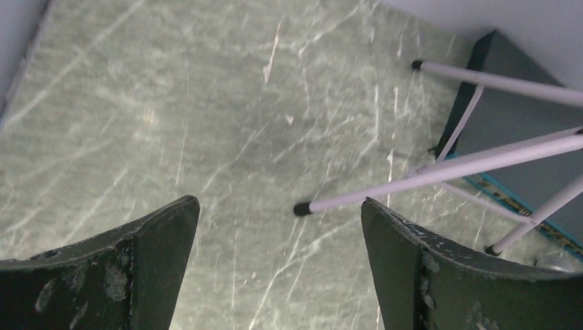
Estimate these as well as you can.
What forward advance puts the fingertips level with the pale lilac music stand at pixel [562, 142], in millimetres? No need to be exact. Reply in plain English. Roughly 96 millimeters ahead of the tips.
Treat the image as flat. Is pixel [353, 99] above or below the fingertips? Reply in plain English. In the image, pixel [353, 99] is above the fingertips.
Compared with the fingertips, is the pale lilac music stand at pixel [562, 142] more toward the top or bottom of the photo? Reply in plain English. The pale lilac music stand at pixel [562, 142] is nearer the top of the photo than the fingertips.
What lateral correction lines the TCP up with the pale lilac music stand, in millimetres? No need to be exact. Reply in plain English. Just about 237 millimeters to the right.
